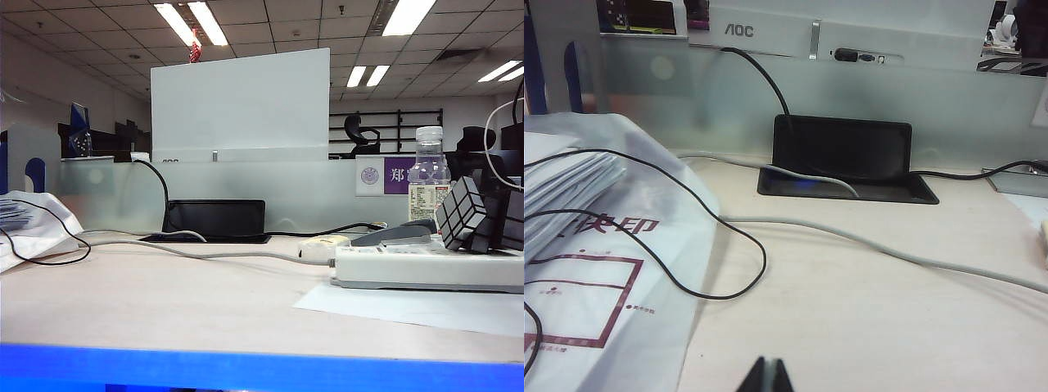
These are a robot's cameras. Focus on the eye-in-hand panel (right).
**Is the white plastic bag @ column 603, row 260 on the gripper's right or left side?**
Left

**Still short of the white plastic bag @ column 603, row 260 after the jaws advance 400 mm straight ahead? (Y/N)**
N

